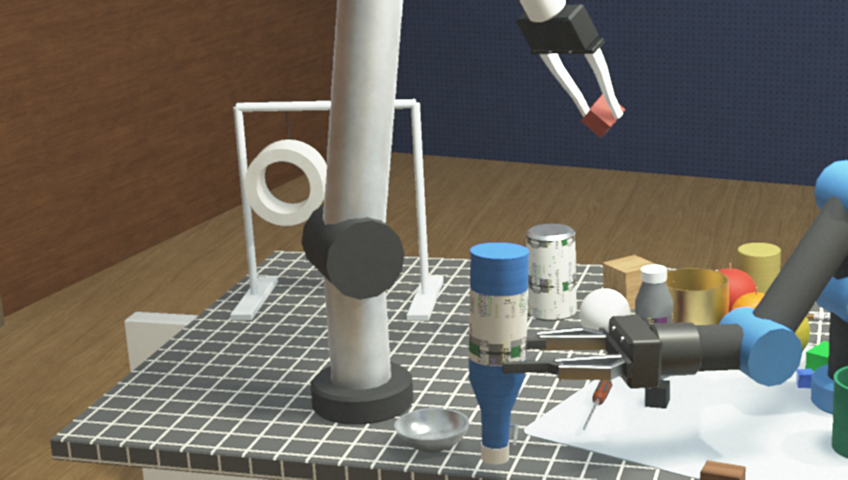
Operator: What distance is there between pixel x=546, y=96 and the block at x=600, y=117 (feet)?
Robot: 12.3 ft
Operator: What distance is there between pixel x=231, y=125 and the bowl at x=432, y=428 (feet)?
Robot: 11.8 ft
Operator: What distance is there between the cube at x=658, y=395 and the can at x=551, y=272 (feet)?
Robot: 1.1 ft
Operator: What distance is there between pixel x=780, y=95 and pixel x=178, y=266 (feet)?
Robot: 7.0 ft
